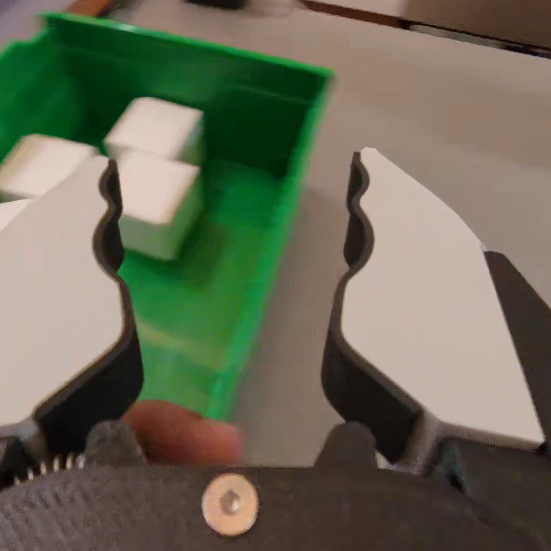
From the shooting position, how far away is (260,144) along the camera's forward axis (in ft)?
1.100

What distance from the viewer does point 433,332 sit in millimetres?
79

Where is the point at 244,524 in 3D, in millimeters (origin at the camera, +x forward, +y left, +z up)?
(56, 4, -26)

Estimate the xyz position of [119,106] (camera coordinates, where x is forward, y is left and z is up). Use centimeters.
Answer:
(34.4, 12.5, 13.7)

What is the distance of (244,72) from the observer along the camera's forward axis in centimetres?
28.4

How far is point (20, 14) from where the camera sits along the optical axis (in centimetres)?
37.7

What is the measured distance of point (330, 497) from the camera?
0.057 meters

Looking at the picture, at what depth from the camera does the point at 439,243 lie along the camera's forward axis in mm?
94

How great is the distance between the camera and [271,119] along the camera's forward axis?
0.311 metres

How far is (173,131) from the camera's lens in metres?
0.308

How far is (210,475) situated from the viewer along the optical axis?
0.057 meters
